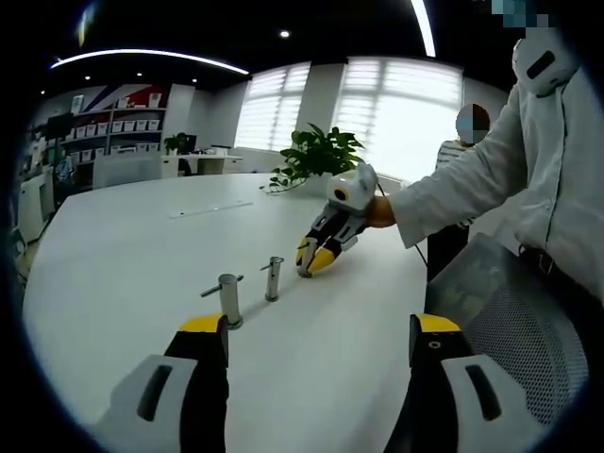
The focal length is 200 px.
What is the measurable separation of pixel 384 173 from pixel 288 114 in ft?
6.517

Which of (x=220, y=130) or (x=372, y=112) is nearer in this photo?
(x=372, y=112)

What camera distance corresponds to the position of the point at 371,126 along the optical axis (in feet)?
7.663

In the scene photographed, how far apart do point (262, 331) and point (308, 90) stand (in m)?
3.459

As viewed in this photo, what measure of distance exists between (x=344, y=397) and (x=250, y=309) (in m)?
0.156

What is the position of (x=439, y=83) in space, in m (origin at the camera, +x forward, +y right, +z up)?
(1.660, 1.595, 1.890)

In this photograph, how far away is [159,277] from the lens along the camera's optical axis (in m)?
0.224

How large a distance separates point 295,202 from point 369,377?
2.293 feet

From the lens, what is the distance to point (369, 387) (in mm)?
151

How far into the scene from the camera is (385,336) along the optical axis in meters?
0.223

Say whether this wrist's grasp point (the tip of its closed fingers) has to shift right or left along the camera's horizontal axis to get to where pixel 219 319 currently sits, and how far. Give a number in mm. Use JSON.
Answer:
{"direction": "left", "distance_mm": 58}

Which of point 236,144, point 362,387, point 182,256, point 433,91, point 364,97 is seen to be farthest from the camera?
point 236,144

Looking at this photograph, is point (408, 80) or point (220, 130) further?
point (220, 130)

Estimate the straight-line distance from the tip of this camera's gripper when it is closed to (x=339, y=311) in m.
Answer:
0.157

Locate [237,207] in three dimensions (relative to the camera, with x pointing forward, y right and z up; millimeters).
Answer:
(602, -249, 74)

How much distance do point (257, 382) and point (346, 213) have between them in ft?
0.983

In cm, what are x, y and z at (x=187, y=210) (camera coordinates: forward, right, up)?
(48.7, -36.8, 5.6)

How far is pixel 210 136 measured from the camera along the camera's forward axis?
429.9cm

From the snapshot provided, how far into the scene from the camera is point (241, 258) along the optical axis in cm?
33.7

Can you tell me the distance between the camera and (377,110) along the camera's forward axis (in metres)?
2.237

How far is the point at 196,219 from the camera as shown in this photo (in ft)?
1.462

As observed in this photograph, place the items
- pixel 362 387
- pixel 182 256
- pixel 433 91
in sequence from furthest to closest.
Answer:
1. pixel 433 91
2. pixel 182 256
3. pixel 362 387

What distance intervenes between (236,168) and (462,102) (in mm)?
3663

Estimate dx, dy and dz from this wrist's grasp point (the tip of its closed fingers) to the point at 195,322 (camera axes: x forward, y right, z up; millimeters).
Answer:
(-32, -67, 10)

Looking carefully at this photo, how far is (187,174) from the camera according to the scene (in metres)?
3.316

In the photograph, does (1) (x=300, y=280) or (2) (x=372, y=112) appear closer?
(1) (x=300, y=280)

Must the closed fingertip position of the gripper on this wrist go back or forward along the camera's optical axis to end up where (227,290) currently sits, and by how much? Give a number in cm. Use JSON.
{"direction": "forward", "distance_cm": 6.1}
